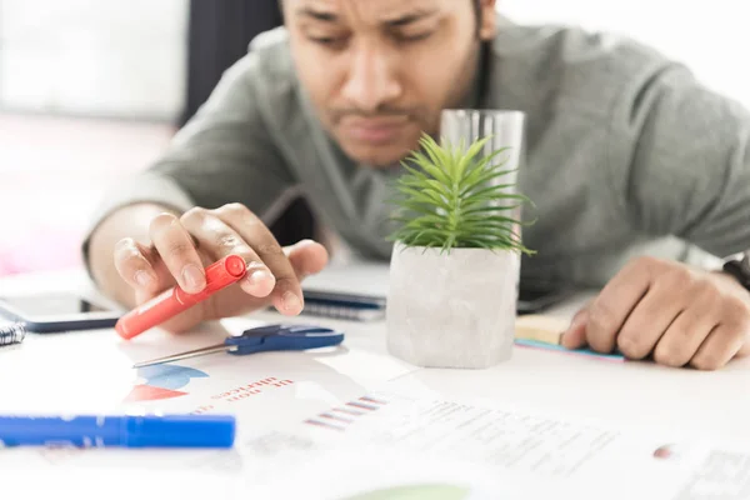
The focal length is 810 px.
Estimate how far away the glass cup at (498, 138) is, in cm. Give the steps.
Edge pixels: (439, 137), (524, 137)
Real span across the line of sight ≈ 8.5 cm
Span in the image = 524 - 439 = 85 px
Depth = focal length · real span / span in the image = 810 · 8.5 / 85 = 81.0 cm
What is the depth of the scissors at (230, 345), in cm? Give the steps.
Edge pixels: (134, 365), (342, 343)
Real span across the line of sight ≈ 17.5 cm
Span in the image = √((342 - 134)² + (365 - 343)²) = 209 px
Depth = focal length · real span / span in the image = 810 · 17.5 / 209 = 67.8 cm
